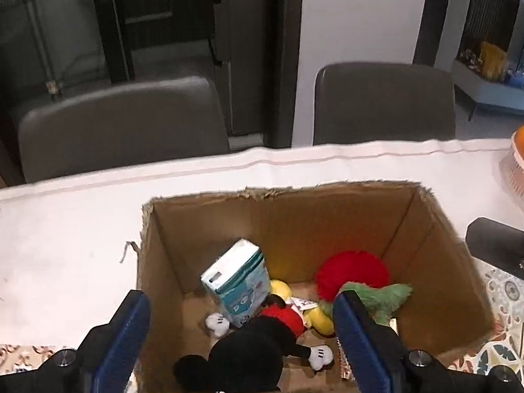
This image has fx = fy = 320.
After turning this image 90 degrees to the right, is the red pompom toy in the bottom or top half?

bottom

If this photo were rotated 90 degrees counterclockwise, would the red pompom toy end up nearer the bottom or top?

top

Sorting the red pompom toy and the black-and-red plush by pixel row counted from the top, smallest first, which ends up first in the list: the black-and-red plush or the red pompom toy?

the red pompom toy

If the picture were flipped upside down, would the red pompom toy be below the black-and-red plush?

yes

